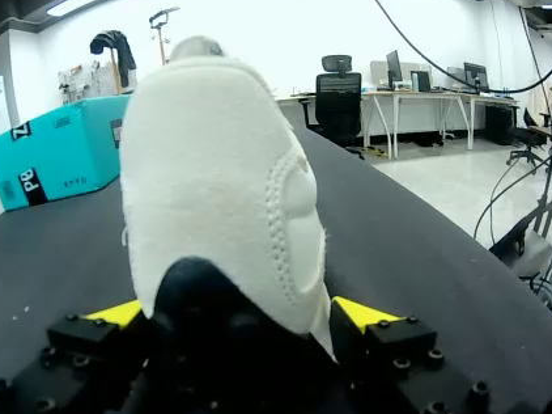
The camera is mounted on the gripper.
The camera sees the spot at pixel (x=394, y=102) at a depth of 2.948m.
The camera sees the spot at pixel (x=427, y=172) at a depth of 2.480m.
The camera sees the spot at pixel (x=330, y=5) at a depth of 2.759m.
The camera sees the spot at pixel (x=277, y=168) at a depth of 0.067m.
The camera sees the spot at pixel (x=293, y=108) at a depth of 3.134m.
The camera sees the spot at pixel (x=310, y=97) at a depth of 2.629m.
